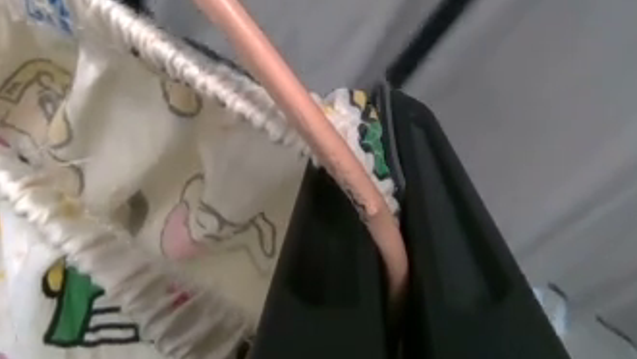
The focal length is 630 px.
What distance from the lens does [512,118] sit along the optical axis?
1311 mm

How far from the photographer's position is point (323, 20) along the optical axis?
130.6cm

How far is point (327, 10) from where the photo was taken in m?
1.288

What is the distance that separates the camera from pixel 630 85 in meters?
1.150

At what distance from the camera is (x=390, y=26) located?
123.6 cm

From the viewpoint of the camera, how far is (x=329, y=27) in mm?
1316

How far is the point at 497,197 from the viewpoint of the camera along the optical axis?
1467mm

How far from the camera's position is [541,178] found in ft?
4.534

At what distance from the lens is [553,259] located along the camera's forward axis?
151.1 centimetres
